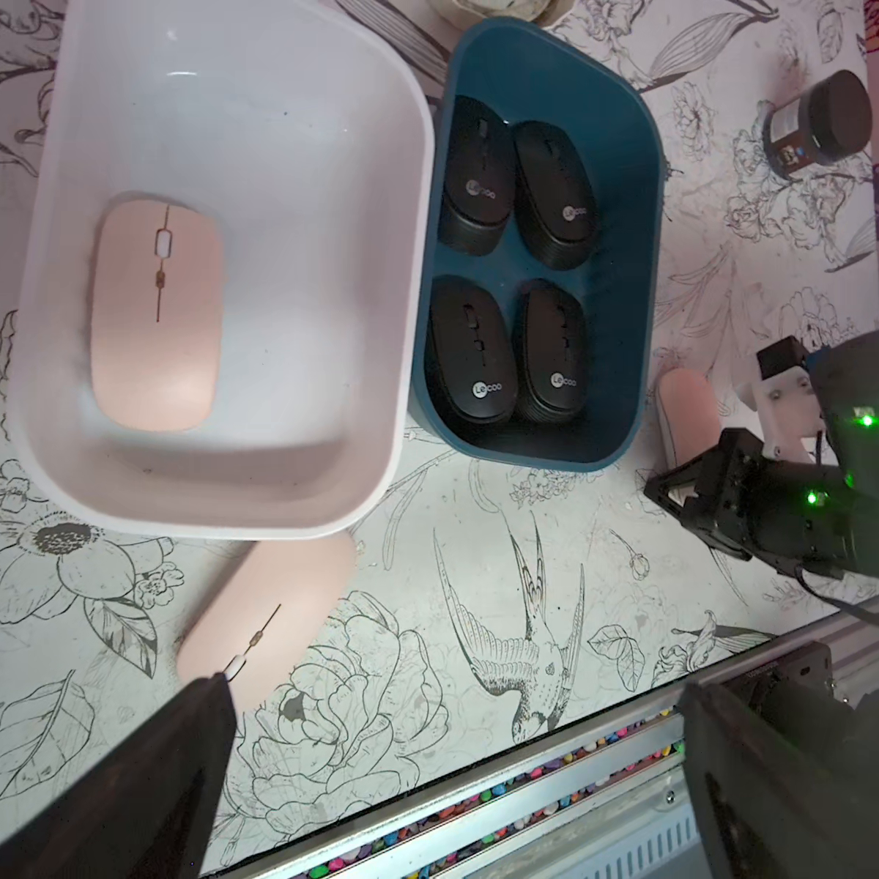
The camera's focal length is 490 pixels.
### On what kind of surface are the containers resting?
They are resting on a light-coloured surface printed with line drawings of flowers and a bird.

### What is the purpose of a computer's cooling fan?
It moves air through the computer to carry heat away from its components.

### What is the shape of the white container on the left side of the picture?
It is a rectangle with rounded corners.

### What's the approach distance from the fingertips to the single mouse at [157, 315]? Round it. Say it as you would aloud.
Nineteen centimetres.

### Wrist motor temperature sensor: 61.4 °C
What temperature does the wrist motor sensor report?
61.4 °C

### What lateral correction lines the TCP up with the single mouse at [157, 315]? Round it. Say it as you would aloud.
Fifteen centimetres to the left.

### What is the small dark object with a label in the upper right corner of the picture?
It is a small dark jar with a lid.

